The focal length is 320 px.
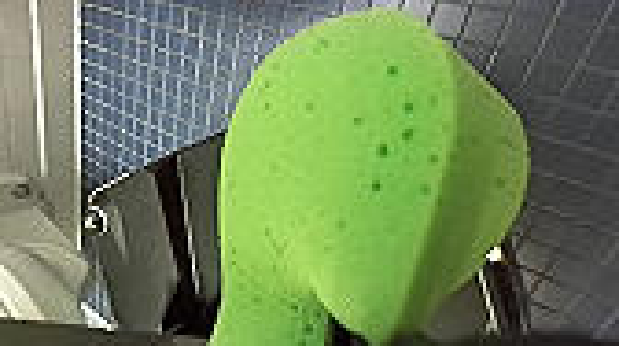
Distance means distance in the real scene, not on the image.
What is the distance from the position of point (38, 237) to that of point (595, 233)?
4.246 feet

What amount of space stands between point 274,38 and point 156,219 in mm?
406

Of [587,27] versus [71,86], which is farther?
[71,86]

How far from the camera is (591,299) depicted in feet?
1.690

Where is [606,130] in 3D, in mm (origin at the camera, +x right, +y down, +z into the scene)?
(434, -64, 453)

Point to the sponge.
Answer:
(370,167)

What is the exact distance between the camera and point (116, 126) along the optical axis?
3.141 feet

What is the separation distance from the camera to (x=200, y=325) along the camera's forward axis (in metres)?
0.477

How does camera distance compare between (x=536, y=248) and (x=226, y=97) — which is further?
(x=226, y=97)

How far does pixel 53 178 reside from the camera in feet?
3.426

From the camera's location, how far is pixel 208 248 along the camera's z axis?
0.515 meters

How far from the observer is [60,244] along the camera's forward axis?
927 mm

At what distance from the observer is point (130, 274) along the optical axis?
571 millimetres

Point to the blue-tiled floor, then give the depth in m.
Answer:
[160, 86], 0.831 m

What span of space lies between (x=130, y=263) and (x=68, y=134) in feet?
2.313

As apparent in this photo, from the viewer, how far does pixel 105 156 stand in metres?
1.020

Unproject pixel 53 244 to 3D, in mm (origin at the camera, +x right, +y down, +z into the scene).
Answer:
(-704, 196, 910)

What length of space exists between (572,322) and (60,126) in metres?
1.356

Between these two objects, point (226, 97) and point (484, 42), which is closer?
point (484, 42)
